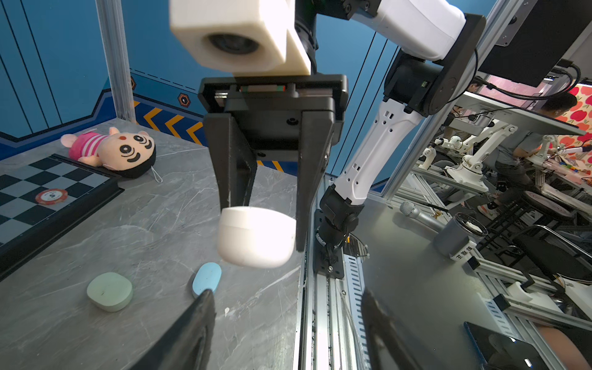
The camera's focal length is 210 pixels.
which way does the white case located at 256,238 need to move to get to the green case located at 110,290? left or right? left
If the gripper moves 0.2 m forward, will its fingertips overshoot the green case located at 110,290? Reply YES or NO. YES
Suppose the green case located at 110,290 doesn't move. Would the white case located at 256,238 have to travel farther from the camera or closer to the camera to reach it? farther
